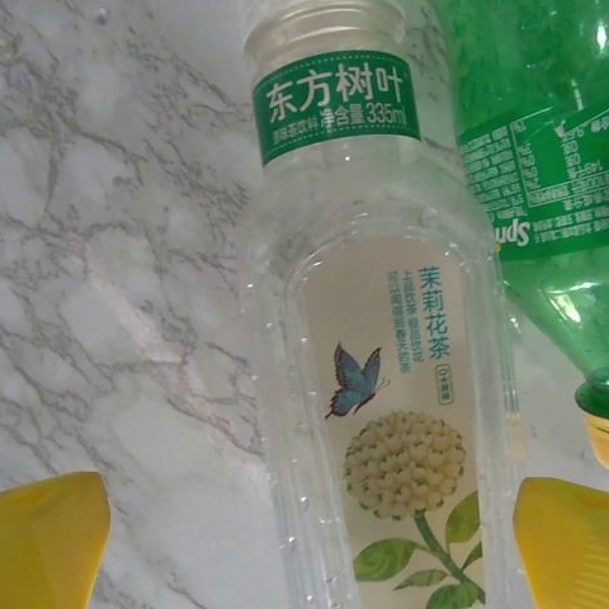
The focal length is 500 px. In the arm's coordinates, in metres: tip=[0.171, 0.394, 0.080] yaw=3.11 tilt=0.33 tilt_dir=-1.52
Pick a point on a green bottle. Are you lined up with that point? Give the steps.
Green bottle: at (586, 95)
Spot straight below the gripper: (313, 487)
Offset right in the image ≈ 0.051 m
Offset up in the image ≈ 0.076 m
Image right, in the arm's axes = (cos(yaw), sin(yaw)) = (cos(3.11), sin(3.11)) = (-1.000, 0.032)
Image up, in the arm's axes = (-sin(yaw), cos(yaw)) = (-0.032, -1.000)
Move = offset right * image right + offset up * image up = 0.051 * (-1.000, 0.032) + 0.076 * (-0.032, -1.000) = (-0.053, -0.074) m
Target = tip + move = (0.171, 0.394) + (-0.053, -0.074) = (0.118, 0.320) m
Length of the move = sqrt((-0.053)^2 + (-0.074)^2) = 0.091 m
Lined up (within 0.02 m)? 0.091 >= 0.02, so no
